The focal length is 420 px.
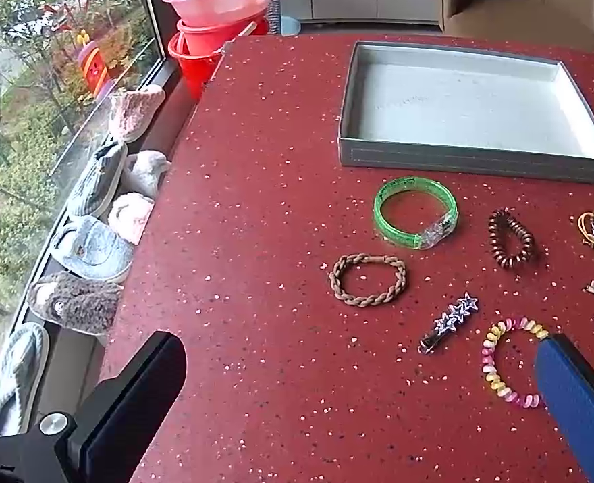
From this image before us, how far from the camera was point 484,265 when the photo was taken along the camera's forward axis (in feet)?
1.061

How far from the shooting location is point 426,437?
25.0 centimetres

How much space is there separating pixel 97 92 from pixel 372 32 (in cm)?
125.3

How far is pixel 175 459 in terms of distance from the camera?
259 mm

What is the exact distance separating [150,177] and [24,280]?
42.2 cm

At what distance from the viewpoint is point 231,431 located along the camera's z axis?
270 millimetres

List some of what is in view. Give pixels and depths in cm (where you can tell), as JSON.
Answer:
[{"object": "brown braided bracelet", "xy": [367, 279]}, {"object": "star clip", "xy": [449, 323], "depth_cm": 28.9}, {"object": "brown coil tie", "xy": [511, 237]}, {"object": "pink bead bracelet", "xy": [508, 372]}, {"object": "green bangle", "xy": [415, 213]}, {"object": "grey tray", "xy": [471, 158], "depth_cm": 37.0}]

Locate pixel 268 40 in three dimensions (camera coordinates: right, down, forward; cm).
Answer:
(-5.2, -31.5, 60.5)

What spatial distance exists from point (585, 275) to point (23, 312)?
3.316ft

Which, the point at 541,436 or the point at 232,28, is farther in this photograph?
the point at 232,28

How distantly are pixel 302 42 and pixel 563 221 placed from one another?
1.499 feet

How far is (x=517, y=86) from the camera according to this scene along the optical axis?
46.9 centimetres

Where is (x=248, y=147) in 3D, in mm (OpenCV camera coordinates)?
(-55, -101, 444)

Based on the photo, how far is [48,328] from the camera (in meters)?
0.747

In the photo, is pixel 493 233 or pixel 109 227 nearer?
pixel 493 233

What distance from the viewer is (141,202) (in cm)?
89.2

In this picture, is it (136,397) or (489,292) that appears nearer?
(136,397)

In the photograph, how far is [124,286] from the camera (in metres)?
0.350
